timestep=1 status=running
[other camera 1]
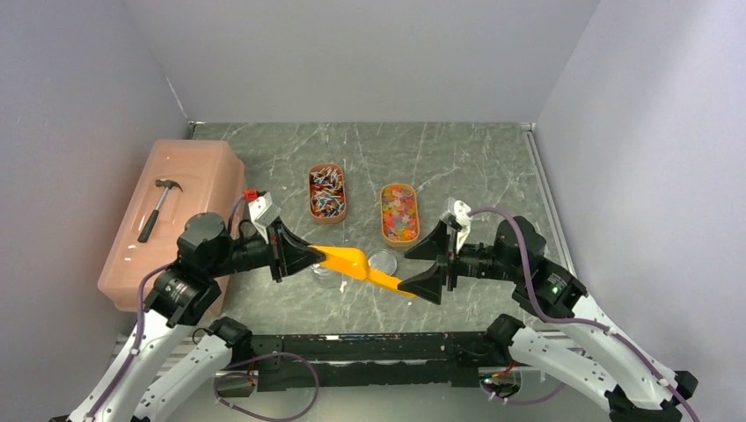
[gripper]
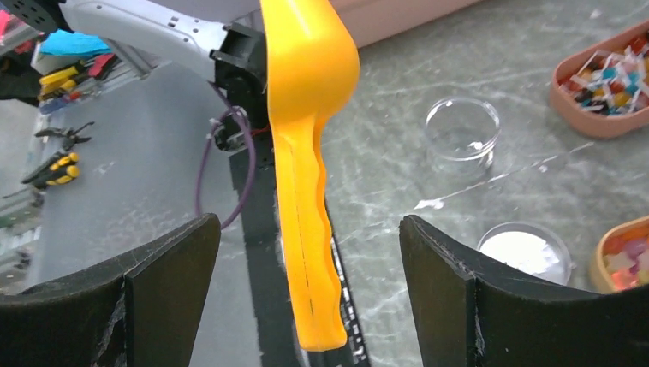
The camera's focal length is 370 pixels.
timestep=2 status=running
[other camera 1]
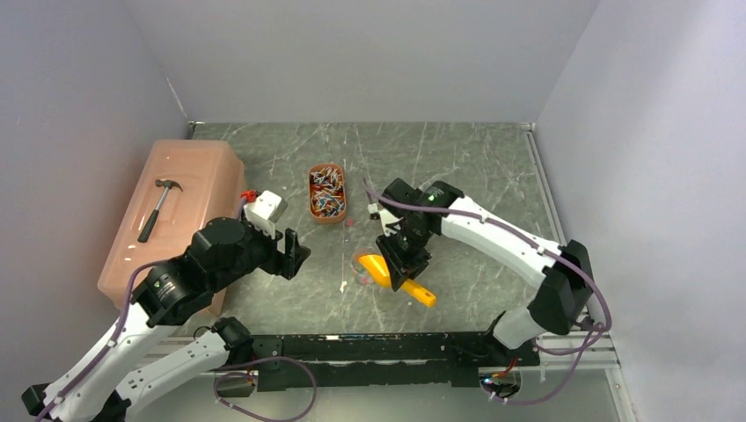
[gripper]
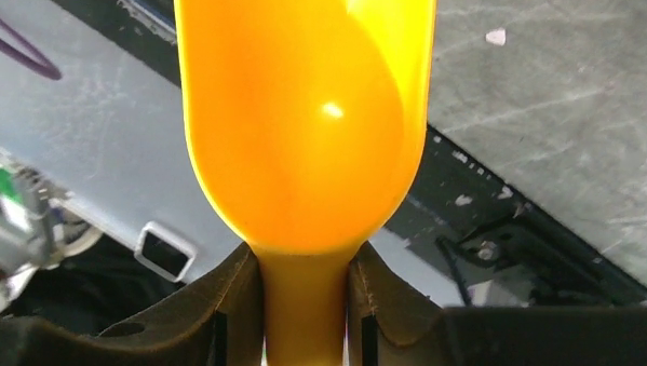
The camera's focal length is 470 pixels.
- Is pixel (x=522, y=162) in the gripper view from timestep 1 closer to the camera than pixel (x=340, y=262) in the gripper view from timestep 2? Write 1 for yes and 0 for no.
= 0
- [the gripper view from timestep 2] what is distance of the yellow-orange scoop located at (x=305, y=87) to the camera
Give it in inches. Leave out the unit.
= 4.4
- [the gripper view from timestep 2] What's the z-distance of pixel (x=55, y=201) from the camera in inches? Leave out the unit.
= 28.9
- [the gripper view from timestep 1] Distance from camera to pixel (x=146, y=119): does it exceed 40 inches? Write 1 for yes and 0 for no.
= 0
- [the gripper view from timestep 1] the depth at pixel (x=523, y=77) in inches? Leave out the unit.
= 19.2
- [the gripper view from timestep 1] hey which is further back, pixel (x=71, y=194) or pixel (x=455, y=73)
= pixel (x=71, y=194)
